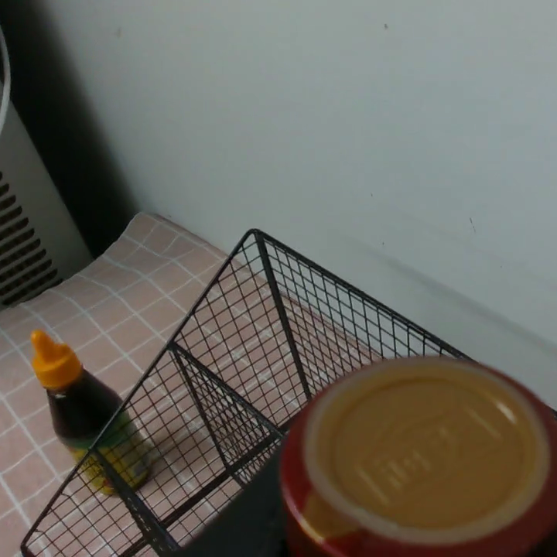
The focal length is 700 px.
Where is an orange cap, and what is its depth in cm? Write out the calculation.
Pixel: (55, 362)
Edge pixels: (34, 330), (67, 384)
Size in the image = sqrt((67 - 34)**2 + (384 - 330)**2) = 63 px
Physical size ~ 4.7 cm
Depth = focal length * physical size / size in the image = 700 * 4.7 / 63 = 52.2 cm
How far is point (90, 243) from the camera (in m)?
1.02
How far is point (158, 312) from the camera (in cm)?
79.4
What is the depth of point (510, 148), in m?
0.41
